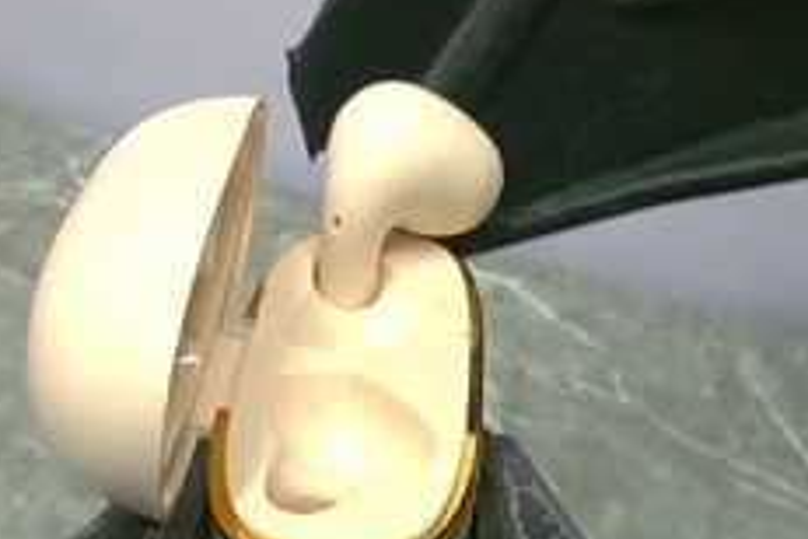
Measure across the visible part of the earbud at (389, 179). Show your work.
Actual size ≈ 1.8 cm
Edge pixels: (322, 228), (470, 121)
Apparent size = sqrt((470 - 322)^2 + (228 - 121)^2) = 183 px
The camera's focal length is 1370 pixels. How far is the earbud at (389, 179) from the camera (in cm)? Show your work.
Distance = focal length * actual size / apparent size = 1370 * 1.8 / 183 = 13.5 cm
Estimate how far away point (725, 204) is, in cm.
76.3
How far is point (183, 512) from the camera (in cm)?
11.5
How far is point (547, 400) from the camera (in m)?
0.65
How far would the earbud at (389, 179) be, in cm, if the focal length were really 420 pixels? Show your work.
Distance = focal length * actual size / apparent size = 420 * 1.8 / 183 = 4.1 cm
